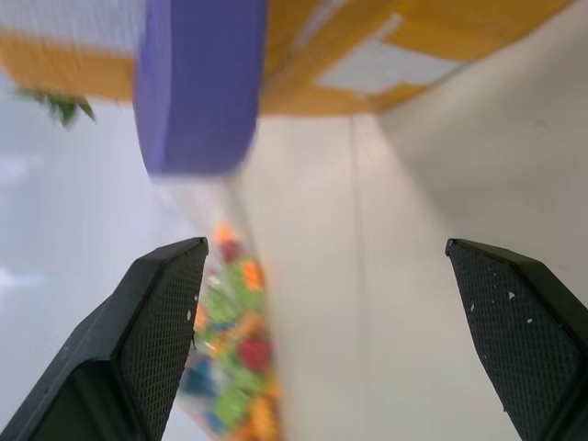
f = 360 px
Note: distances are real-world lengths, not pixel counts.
As the crow flies, the spot at (119, 389) to the spot at (226, 224) is 354 millimetres.
The spot at (156, 420) lies at roughly 67 millimetres from the camera.
The actual distance between the spot at (156, 420) and the spot at (525, 288) is close to 75 millimetres.
